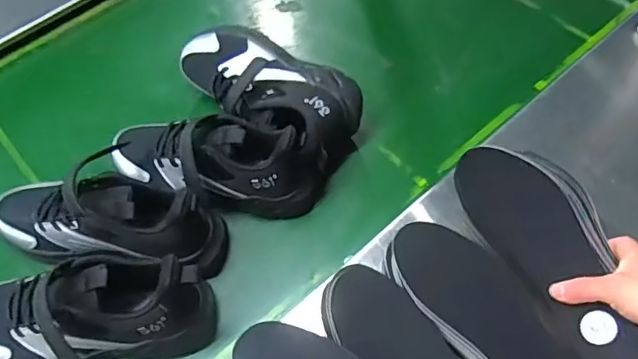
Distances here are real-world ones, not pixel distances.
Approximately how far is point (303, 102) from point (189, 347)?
0.281 meters

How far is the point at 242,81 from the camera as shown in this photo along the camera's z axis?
1.907 feet

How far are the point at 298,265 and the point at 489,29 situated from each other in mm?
420

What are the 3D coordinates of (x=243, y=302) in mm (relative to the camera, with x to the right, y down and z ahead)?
(-80, 131, 555)

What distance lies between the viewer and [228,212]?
2.002 feet

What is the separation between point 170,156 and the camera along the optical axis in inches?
22.65

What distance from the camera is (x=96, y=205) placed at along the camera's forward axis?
1.677 ft

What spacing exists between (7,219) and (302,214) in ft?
1.018

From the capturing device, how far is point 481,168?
531 mm

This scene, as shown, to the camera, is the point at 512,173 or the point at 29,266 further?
the point at 29,266

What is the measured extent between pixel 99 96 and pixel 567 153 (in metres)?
0.588

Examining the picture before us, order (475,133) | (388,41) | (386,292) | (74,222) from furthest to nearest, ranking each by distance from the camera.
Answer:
(388,41) → (475,133) → (74,222) → (386,292)

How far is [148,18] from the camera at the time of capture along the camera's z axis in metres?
0.770

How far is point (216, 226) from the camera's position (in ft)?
1.822

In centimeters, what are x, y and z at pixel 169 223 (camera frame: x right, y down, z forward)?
(-14.0, 4.2, 49.7)

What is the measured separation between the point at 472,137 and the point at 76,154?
480 mm

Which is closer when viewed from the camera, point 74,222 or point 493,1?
point 74,222

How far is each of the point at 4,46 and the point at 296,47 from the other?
1.302 ft

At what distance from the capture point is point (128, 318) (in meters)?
0.469

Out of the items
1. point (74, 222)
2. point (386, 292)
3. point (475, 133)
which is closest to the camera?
point (386, 292)

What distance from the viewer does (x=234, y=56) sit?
0.623 metres

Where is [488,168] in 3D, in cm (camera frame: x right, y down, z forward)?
(16.7, -1.0, 53.0)

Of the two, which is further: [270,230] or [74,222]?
[270,230]
